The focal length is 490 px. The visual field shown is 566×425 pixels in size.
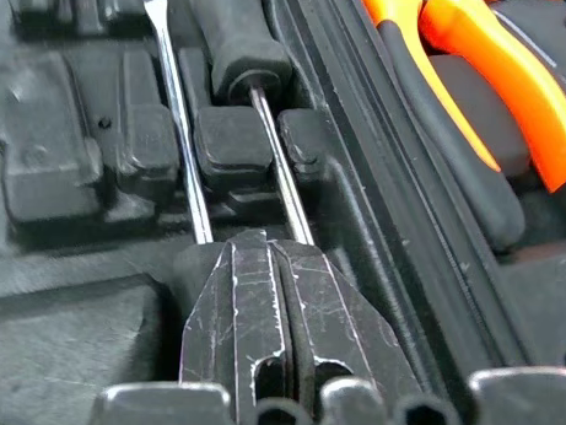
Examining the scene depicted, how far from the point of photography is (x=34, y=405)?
0.086 meters

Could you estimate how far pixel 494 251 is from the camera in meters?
0.127

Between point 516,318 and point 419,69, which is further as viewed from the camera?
point 419,69

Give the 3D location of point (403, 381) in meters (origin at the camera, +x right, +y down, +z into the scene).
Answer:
(0.015, 0.022, 0.063)

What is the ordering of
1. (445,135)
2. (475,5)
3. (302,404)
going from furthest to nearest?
(475,5) → (445,135) → (302,404)

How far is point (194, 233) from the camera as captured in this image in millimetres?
117

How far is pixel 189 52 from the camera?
145 millimetres

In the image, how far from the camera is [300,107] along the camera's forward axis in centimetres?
14.4

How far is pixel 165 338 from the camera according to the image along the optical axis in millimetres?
99

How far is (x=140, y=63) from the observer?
13.8 centimetres

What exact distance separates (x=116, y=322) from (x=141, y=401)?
5.3cm

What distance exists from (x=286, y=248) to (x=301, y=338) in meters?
0.028

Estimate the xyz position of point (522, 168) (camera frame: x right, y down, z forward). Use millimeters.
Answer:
(70, -13, 151)

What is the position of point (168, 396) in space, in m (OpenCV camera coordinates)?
(-0.012, 0.019, 0.050)

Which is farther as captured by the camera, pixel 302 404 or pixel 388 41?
pixel 388 41

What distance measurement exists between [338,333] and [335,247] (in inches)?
2.35

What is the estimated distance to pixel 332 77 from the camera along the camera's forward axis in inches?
5.43

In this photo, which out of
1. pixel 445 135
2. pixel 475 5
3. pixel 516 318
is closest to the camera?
pixel 516 318

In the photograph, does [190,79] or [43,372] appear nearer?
[43,372]

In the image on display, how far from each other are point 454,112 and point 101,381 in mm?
114

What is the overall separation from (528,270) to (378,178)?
43 millimetres

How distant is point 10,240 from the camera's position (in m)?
0.117
